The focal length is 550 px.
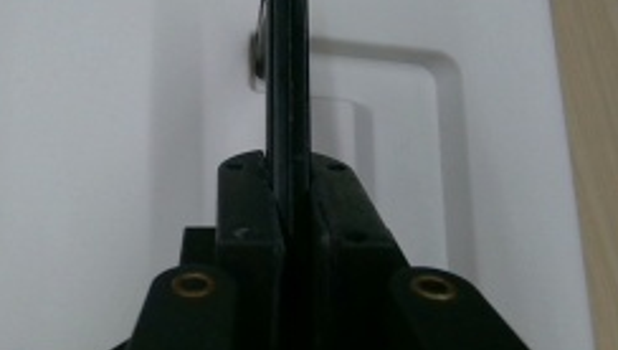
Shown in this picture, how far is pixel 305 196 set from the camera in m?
0.095

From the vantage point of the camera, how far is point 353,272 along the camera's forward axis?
0.078 metres

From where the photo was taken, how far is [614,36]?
0.489 m

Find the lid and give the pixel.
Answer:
(69, 105)

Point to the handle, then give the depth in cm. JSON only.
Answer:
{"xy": [287, 41], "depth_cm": 9.9}

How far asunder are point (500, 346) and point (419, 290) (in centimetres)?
1.3

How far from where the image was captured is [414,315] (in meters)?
0.068

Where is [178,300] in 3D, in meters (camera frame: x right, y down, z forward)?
(-0.016, 0.016, 0.068)

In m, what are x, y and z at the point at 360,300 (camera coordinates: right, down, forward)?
(0.007, 0.017, 0.079)

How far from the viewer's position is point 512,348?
0.064 meters

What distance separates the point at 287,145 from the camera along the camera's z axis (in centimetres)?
9.6

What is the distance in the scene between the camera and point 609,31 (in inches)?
19.25

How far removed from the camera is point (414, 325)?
0.066 metres
